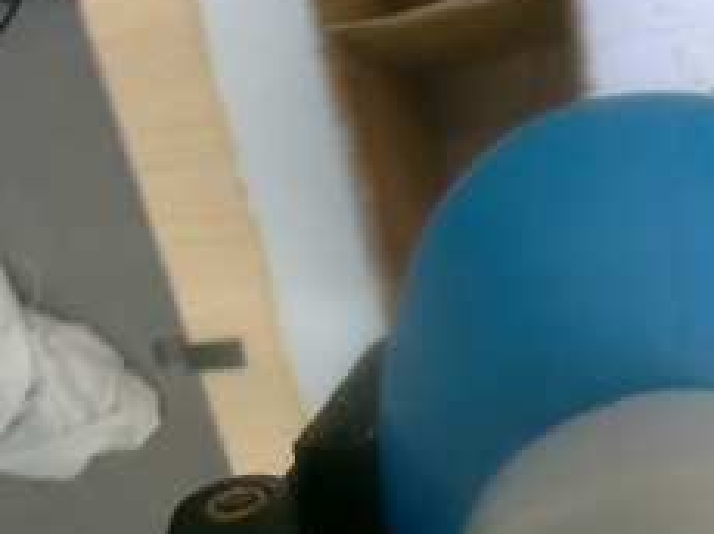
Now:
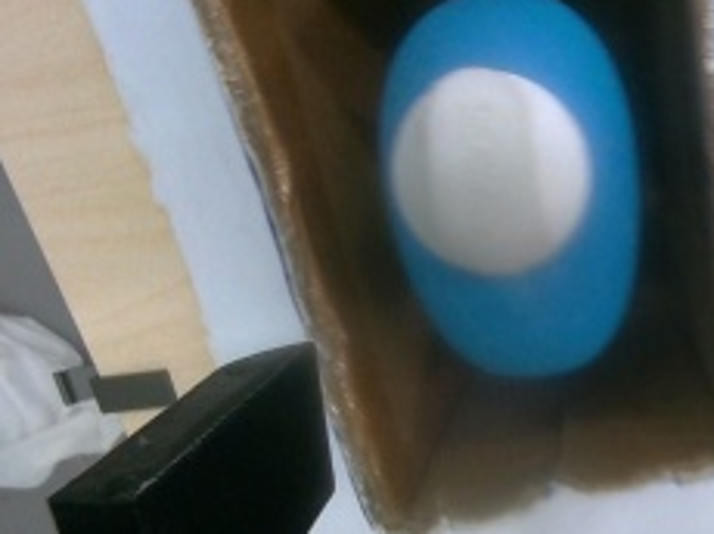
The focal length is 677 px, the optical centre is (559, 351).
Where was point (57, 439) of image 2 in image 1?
[94, 434]
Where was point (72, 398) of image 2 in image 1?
[161, 364]
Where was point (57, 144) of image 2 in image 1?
[181, 171]
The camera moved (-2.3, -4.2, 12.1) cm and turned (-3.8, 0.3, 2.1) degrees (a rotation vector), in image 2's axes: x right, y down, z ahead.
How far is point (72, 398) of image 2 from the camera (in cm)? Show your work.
Match in image 1: (161, 364)
Lens distortion: small
With the camera's turn undone = (161, 364) rotated by (3.8, -0.3, -2.1) degrees = (156, 334)
Shift in x = 156 − 72 = 84 px
Pixels from centre = 156 − 559 = -403 px
Depth = (focal length × move right − pixels from centre × move ahead) / shift = (677 × (-2.3) − (-403) × 12.1) / 84 = (-1557.1 − (-4876.3)) / 84 = 3319.2 / 84 = 39.5 cm
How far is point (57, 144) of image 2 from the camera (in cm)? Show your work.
Match in image 1: (181, 171)
Lens distortion: small
With the camera's turn undone = (181, 171) rotated by (3.8, -0.3, -2.1) degrees = (162, 136)
Shift in x = 162 − 57 = 105 px
Pixels from centre = 162 − 559 = -397 px
Depth = (focal length × move right − pixels from centre × move ahead) / shift = (677 × (-2.3) − (-397) × 12.1) / 105 = (-1557.1 − (-4803.7)) / 105 = 3246.6 / 105 = 30.9 cm
